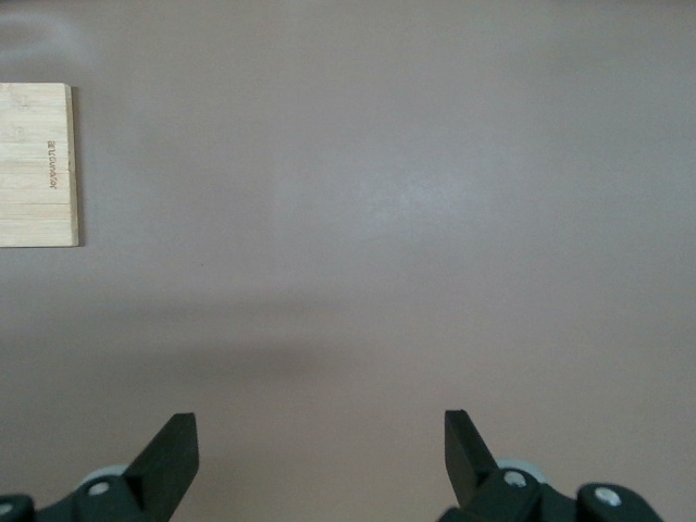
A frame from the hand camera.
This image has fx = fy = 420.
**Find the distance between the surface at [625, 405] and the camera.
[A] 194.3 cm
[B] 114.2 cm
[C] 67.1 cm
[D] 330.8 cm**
C

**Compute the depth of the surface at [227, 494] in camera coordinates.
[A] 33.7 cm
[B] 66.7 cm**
B

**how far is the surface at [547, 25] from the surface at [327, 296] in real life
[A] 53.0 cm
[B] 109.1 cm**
A

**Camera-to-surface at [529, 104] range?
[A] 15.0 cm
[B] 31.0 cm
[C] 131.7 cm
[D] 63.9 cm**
D

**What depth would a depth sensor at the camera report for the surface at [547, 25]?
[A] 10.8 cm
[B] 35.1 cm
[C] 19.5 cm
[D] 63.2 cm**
D

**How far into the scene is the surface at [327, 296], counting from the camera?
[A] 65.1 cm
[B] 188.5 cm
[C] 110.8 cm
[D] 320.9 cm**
A

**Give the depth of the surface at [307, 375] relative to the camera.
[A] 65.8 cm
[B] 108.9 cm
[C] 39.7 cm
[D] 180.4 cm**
A

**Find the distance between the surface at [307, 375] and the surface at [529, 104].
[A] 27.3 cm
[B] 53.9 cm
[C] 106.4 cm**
B

